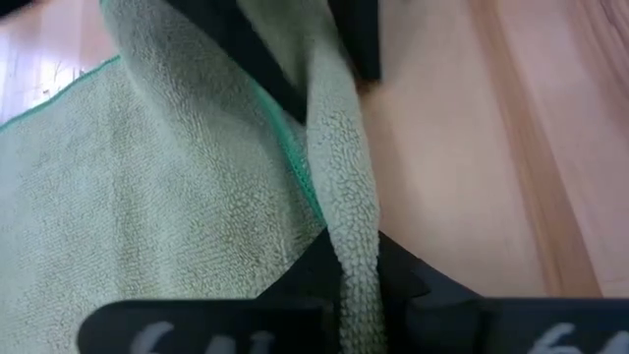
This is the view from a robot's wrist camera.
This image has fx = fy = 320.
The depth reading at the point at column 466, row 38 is 4.3 inches.
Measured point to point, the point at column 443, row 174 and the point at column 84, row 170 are 6.7 inches apart.
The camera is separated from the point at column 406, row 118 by 4.4 inches.
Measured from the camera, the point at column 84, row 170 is 6.4 inches away.
